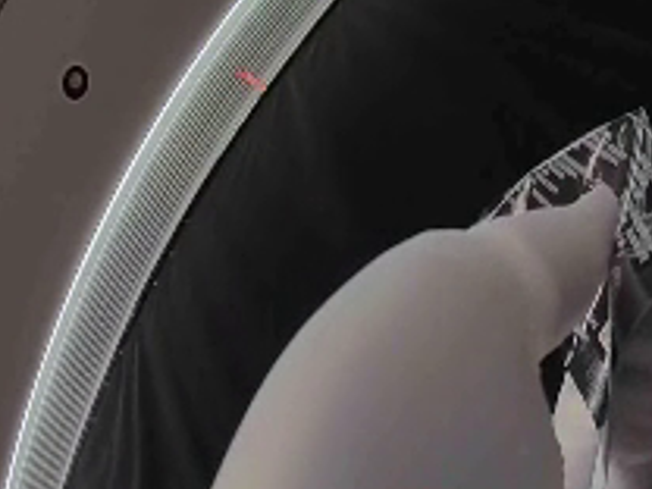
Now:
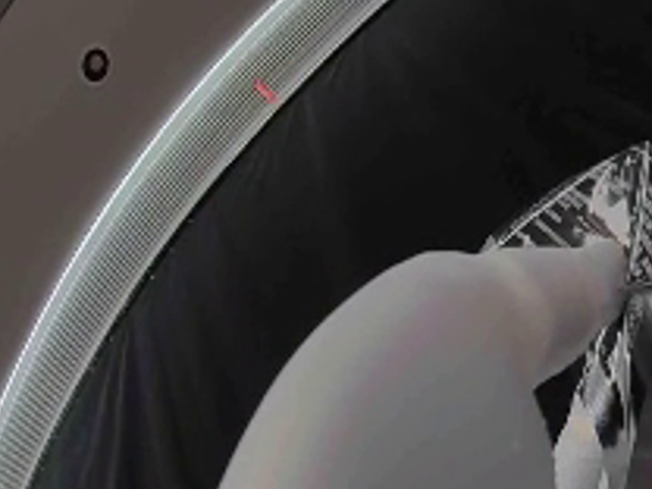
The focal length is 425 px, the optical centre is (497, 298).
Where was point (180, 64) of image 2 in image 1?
[160, 65]
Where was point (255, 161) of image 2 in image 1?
[245, 148]
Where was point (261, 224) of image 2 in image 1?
[257, 208]
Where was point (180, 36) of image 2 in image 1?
[157, 37]
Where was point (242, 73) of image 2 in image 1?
[224, 63]
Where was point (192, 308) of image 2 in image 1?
[198, 304]
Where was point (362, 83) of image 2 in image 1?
[344, 51]
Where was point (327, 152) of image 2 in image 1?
[316, 125]
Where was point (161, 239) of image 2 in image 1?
[160, 243]
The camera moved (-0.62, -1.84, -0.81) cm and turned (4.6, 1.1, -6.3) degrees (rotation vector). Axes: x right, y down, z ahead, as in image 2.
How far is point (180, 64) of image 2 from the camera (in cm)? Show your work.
Match in image 1: (160, 65)
Lens distortion: too large to triangulate
Depth ≈ 90.9 cm
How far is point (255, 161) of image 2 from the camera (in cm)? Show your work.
Match in image 1: (245, 148)
Lens distortion: too large to triangulate
Depth ≈ 105.7 cm
